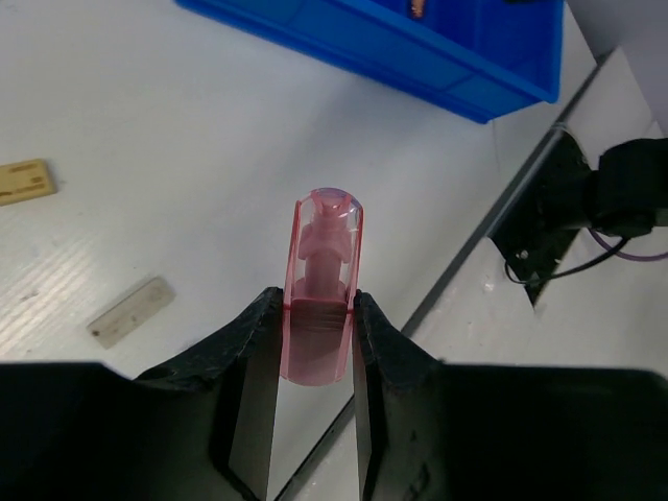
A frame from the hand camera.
[request] Are the camera and the spot at x=523, y=135 separated by more than 70cm?
A: Yes
B: No
[reply] B
[request] Of the two, the spot at x=594, y=235 and the spot at x=402, y=366, which one is farther back?
A: the spot at x=402, y=366
B: the spot at x=594, y=235
[reply] B
[request] Depth reading at the spot at x=628, y=133?
A: 59.2cm
B: 90.8cm
[reply] A
[request] Find the depth of the spot at x=318, y=51.
A: 34.8cm
B: 22.9cm
[reply] A
[request] What depth would a depth sensor at the camera report for the spot at x=80, y=75?
A: 27.4cm
B: 13.9cm
C: 7.1cm
D: 3.6cm
[reply] A
[request] depth of the spot at x=307, y=157
A: 159.3cm
B: 75.0cm
C: 35.3cm
D: 338.5cm
[reply] C
